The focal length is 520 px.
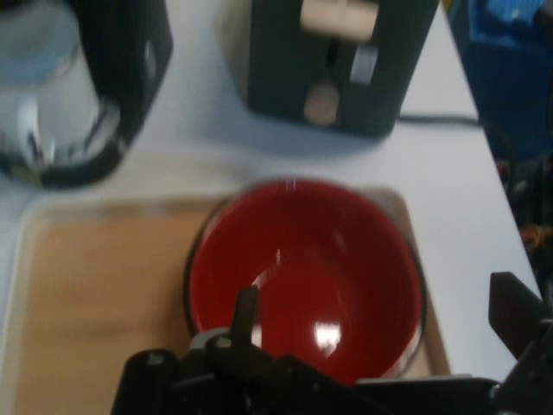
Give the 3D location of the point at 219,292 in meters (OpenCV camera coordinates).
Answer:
(-0.040, 0.060, 0.364)

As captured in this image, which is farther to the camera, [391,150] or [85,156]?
[391,150]

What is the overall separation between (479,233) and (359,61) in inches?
6.78

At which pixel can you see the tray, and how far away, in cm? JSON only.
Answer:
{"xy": [96, 286], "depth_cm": 38.2}

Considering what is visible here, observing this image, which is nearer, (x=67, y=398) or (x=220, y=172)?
(x=67, y=398)

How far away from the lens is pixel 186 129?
463mm

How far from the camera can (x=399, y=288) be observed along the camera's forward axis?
0.35m

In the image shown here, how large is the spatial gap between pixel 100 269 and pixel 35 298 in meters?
0.05

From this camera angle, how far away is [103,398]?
34.4 cm

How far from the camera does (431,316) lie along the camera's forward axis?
0.38m

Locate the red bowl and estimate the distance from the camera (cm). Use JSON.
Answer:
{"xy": [304, 275], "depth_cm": 39.1}

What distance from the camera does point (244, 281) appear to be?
0.38 metres

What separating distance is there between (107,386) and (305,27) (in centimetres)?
27.0

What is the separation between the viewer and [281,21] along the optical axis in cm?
37.9

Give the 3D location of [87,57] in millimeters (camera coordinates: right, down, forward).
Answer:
(-151, -119, 419)

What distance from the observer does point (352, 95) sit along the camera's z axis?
0.43m

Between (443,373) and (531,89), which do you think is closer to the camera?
(443,373)

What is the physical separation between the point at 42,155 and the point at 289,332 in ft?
0.69

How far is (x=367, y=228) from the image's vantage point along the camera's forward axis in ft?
1.22
